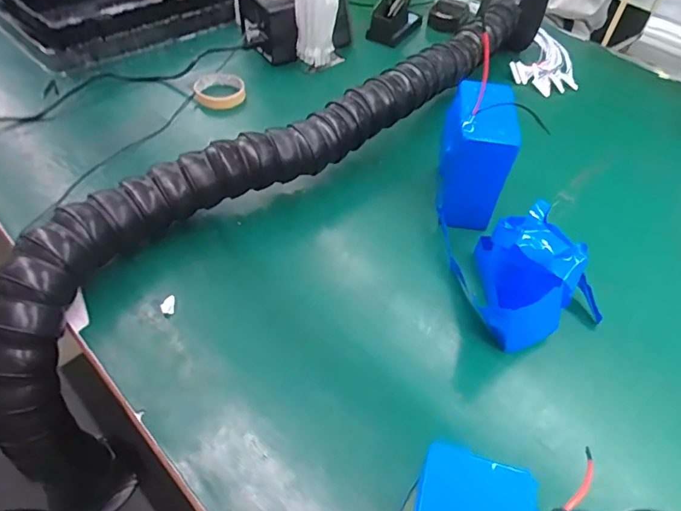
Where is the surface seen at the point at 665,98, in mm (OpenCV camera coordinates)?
(669, -321, 909)

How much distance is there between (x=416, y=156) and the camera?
75.6 centimetres

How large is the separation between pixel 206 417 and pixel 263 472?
3.22 inches

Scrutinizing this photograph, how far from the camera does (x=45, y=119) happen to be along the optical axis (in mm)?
782

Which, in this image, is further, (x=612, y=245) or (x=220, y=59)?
(x=220, y=59)

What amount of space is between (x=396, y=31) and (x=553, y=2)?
600 millimetres

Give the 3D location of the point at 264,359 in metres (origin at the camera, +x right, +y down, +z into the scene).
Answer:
(-0.083, 0.116, 0.491)

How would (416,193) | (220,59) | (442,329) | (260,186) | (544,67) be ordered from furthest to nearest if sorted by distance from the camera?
(544,67)
(220,59)
(416,193)
(260,186)
(442,329)

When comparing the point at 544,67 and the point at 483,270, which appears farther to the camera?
the point at 544,67

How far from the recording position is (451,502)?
26.3 centimetres

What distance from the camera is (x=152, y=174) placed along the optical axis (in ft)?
1.880

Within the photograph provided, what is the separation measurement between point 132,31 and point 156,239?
0.500 m

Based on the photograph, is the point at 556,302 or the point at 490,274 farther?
the point at 490,274

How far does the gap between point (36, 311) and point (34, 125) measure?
1.437 ft

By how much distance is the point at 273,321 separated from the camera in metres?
0.531

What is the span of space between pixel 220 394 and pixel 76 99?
604mm

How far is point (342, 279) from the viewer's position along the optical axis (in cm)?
58.6

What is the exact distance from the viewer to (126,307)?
52.5 cm

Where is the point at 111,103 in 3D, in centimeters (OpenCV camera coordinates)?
(-39.9, -26.3, 83.8)

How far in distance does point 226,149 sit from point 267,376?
0.974 feet

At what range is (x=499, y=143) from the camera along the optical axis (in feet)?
1.808

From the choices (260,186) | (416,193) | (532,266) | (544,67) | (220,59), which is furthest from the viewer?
(544,67)

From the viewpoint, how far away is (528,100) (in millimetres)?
895
